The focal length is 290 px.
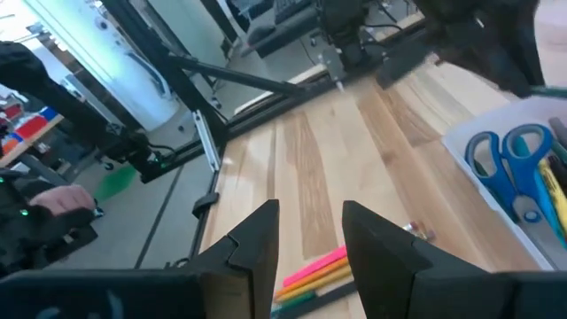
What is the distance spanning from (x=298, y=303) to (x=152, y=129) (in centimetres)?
492.6

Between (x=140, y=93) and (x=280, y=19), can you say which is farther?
(x=140, y=93)

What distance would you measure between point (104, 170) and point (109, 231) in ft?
6.218

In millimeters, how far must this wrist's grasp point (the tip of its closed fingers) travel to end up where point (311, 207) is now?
310

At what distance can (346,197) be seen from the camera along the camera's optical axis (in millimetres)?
395

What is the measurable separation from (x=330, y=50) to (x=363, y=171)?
353 millimetres

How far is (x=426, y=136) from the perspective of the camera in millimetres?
400

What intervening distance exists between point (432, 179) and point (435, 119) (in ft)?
0.383

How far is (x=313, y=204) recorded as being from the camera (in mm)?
418

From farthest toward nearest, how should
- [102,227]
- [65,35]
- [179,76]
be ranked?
[65,35] > [102,227] > [179,76]

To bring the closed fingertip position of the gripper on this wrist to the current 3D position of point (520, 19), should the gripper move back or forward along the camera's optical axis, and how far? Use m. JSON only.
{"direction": "forward", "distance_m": 0.111}

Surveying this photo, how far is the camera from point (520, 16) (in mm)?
219

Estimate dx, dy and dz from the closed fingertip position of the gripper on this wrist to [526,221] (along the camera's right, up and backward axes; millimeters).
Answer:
(200, -33, -136)

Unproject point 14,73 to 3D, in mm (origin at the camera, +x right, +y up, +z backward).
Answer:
(-517, 168, -546)

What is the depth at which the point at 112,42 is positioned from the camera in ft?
13.245

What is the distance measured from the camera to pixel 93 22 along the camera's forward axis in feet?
12.816

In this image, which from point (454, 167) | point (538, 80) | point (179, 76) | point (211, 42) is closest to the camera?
point (538, 80)

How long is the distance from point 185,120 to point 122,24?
12.807ft

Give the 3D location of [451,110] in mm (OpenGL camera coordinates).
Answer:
(243, 74, -412)

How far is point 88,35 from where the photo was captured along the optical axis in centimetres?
394.9

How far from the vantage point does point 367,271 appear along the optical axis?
0.269ft

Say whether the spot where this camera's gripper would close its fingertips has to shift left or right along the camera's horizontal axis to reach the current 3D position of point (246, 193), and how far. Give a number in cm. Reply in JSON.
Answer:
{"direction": "left", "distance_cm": 7.7}

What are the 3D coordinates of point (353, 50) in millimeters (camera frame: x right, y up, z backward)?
(150, 236, -606)

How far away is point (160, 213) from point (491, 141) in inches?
107.11

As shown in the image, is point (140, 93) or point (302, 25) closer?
point (302, 25)

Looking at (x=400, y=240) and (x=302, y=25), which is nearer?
(x=400, y=240)

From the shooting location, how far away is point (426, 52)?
22.7 cm
